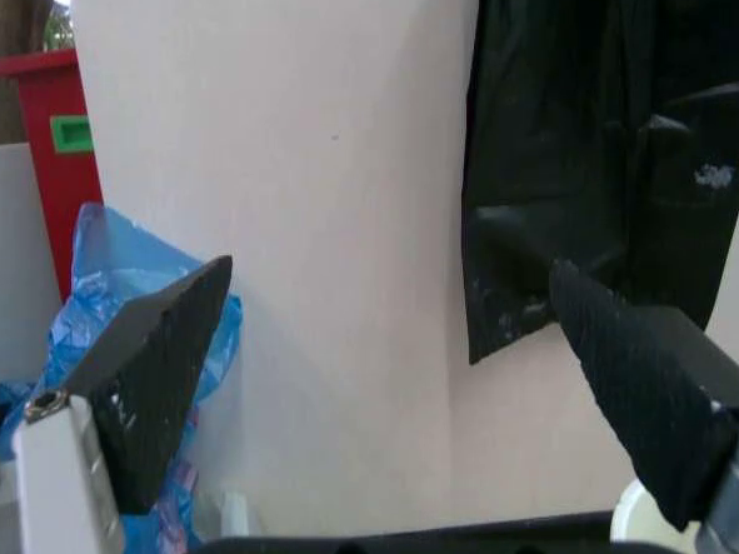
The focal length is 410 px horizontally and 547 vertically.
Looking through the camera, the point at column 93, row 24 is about 41.1 cm away.
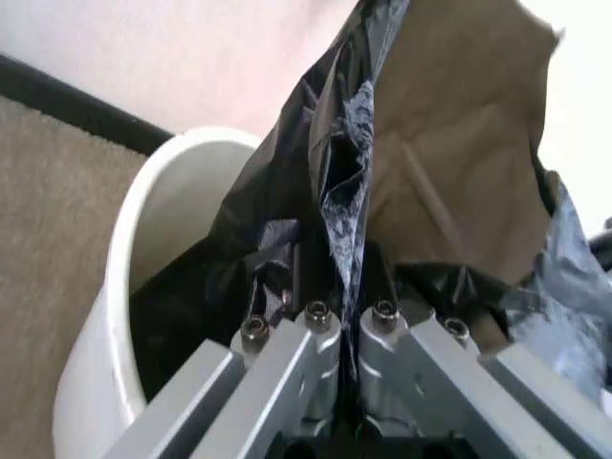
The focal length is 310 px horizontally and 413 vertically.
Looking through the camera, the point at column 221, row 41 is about 42.5 cm away.
